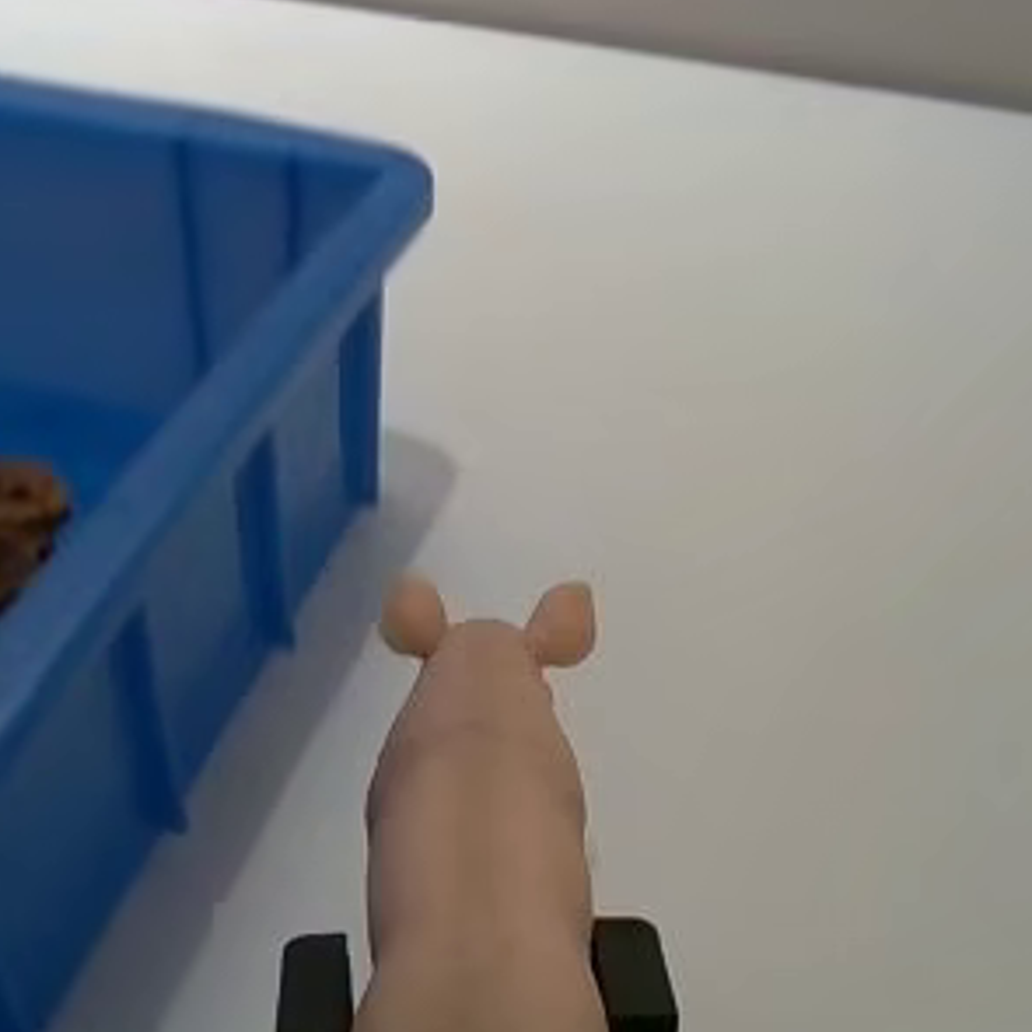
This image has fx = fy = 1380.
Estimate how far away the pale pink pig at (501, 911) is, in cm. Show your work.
Physical span ≈ 2.7 cm
Edges: (364, 903), (591, 917)
Span in the image = √((591 - 364)² + (917 - 903)²) = 227 px
Distance = focal length · physical span / span in the image = 1380 · 2.7 / 227 = 16.4 cm
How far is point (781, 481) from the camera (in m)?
0.317
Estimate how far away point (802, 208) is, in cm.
41.3
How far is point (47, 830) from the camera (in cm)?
18.6
